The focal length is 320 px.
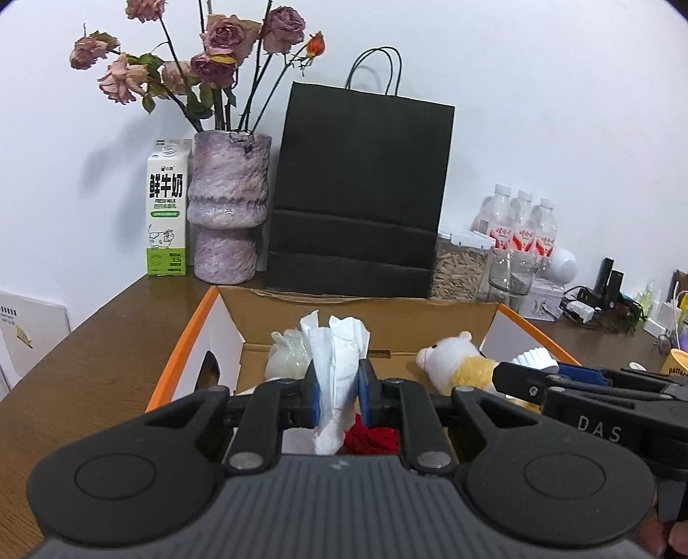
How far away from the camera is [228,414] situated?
0.086 m

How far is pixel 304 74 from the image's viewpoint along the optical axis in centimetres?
47.5

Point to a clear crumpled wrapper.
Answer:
(286,355)

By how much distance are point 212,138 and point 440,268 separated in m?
0.404

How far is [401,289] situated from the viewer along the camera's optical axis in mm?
502

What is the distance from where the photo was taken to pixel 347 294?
49.8 cm

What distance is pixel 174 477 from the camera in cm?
4.8

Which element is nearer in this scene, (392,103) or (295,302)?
(295,302)

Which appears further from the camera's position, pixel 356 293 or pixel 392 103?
pixel 356 293

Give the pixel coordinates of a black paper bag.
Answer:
[357,189]

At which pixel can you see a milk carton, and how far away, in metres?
[167, 207], 0.454 metres

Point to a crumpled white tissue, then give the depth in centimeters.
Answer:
[336, 357], 13.7 centimeters

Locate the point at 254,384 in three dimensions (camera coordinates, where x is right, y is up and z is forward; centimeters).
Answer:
(-7.7, -8.6, 27.1)

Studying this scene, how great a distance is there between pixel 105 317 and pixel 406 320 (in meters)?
0.374

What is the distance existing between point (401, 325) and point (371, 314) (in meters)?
0.038

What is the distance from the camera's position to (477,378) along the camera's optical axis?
0.757 feet

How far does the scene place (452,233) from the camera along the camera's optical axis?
47.8 cm

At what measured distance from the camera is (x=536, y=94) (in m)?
0.491

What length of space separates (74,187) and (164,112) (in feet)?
0.929

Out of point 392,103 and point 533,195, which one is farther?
point 533,195

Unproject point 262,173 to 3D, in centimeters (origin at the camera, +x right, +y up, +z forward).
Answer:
(-11.9, 17.5, 45.8)

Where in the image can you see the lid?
(535,358)
